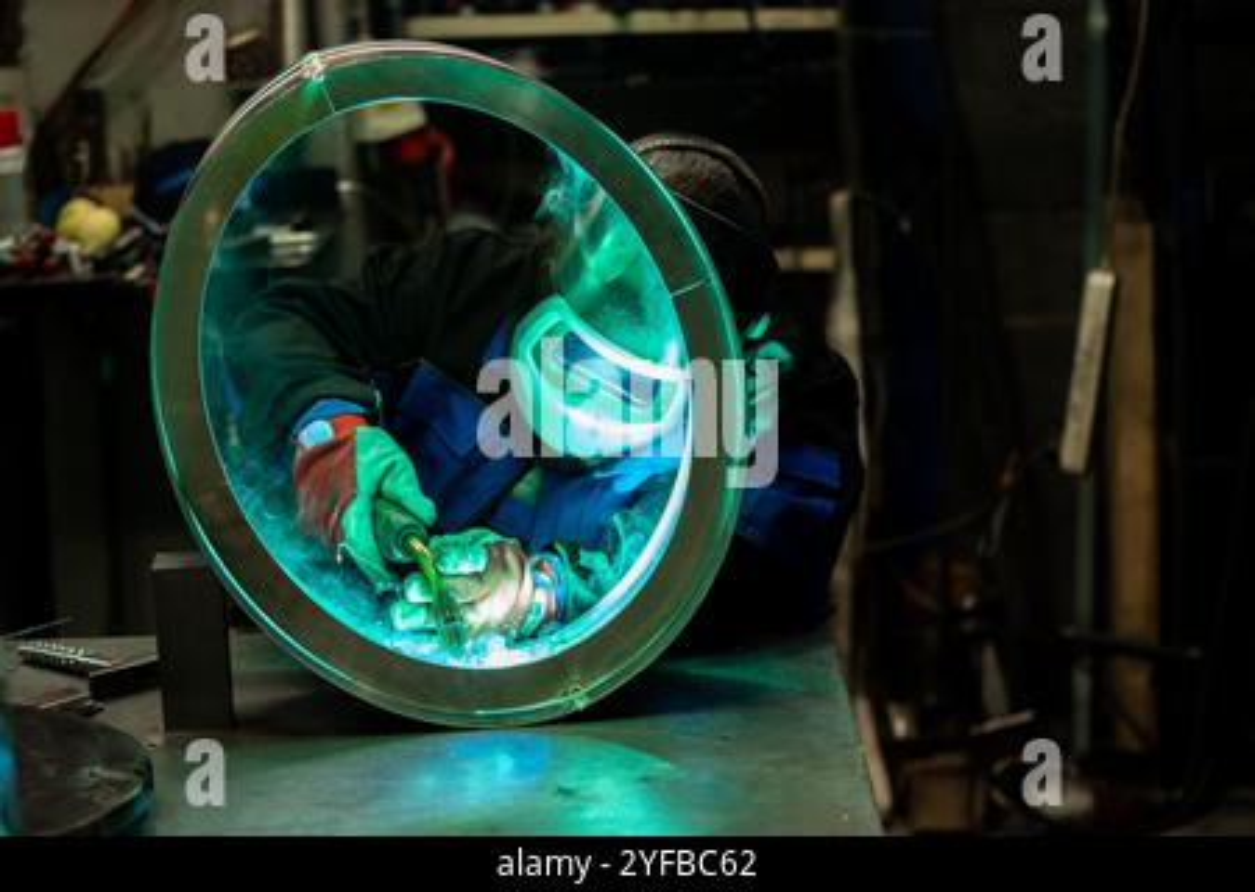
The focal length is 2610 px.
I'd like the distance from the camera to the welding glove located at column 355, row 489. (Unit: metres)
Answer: 2.94
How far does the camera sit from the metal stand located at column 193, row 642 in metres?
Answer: 2.90
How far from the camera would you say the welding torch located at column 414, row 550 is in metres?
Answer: 2.93
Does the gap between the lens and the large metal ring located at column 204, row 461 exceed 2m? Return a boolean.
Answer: true
